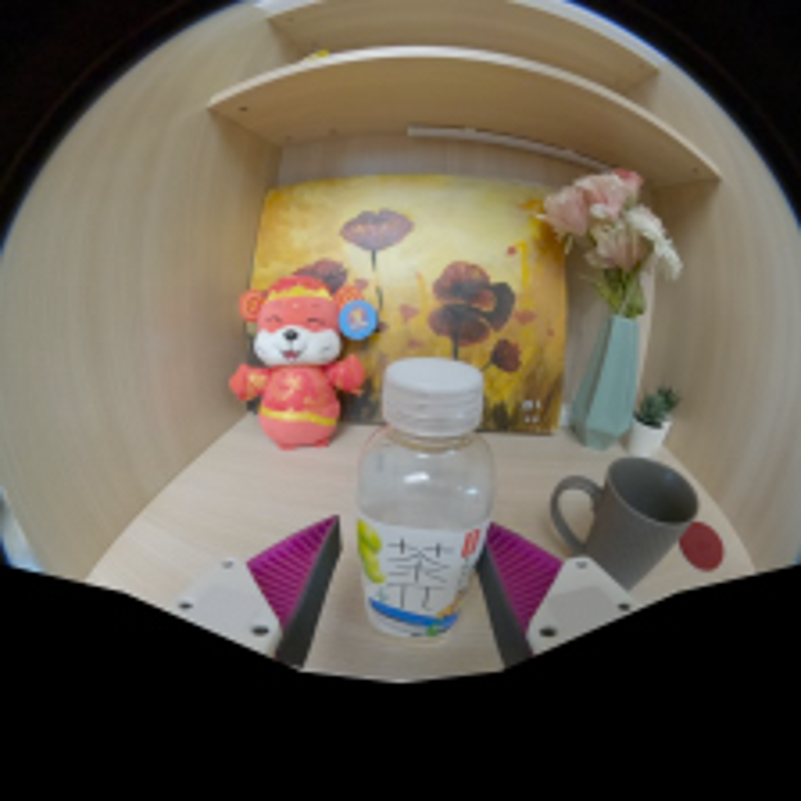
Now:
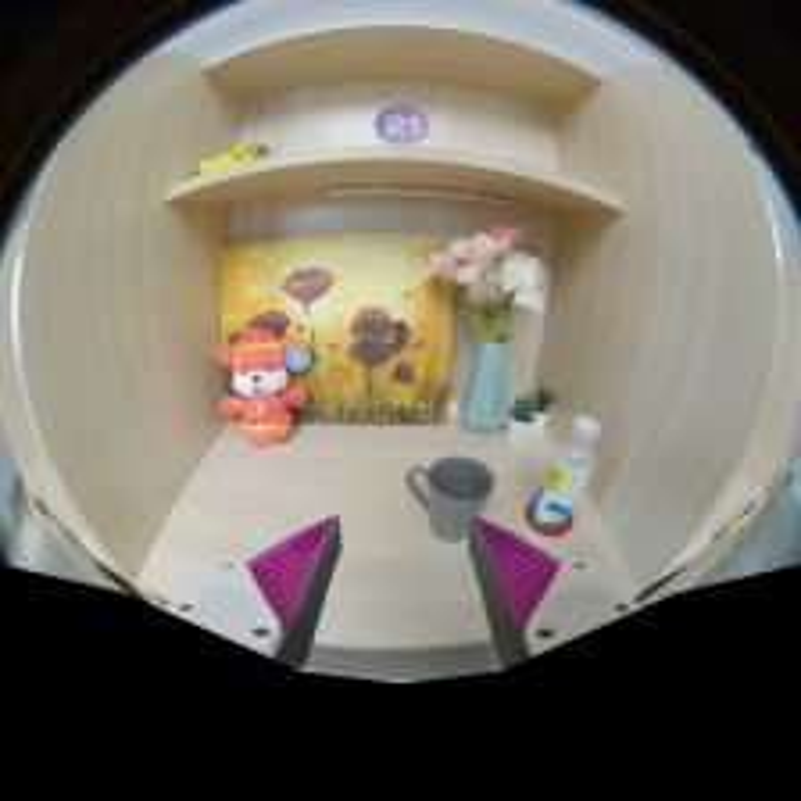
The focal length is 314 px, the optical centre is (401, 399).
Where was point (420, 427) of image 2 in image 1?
[520, 436]
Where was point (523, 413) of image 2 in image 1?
[654, 415]
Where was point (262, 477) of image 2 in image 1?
[283, 492]
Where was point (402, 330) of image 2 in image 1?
[505, 296]
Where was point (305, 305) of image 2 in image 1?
[372, 255]
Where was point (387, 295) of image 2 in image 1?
[485, 249]
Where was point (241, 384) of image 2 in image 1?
[267, 344]
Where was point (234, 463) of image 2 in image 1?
[243, 466]
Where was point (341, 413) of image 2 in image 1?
hidden
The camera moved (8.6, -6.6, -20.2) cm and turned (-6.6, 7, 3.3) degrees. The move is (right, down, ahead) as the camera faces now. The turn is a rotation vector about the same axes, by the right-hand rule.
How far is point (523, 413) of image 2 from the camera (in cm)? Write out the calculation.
Match in image 1: (654, 415)
Lens distortion: too large to triangulate
Depth ≈ 60.4 cm
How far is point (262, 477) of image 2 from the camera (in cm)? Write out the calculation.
Match in image 1: (283, 492)
Lens distortion: too large to triangulate
Depth ≈ 51.3 cm
